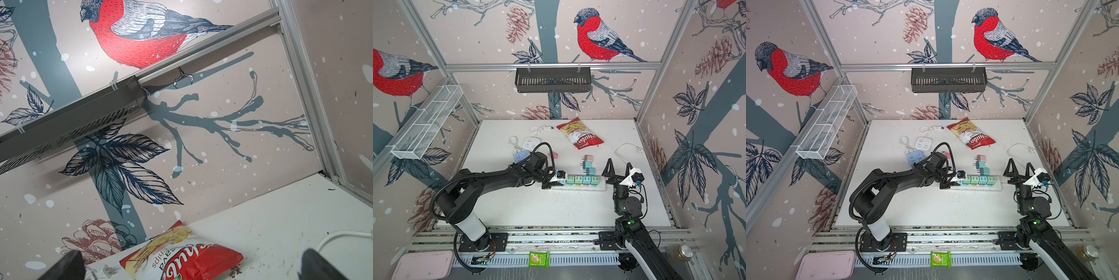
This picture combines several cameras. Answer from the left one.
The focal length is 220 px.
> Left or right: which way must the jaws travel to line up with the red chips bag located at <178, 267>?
Should be left.
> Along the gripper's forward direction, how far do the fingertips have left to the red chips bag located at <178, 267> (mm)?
190 mm forward.
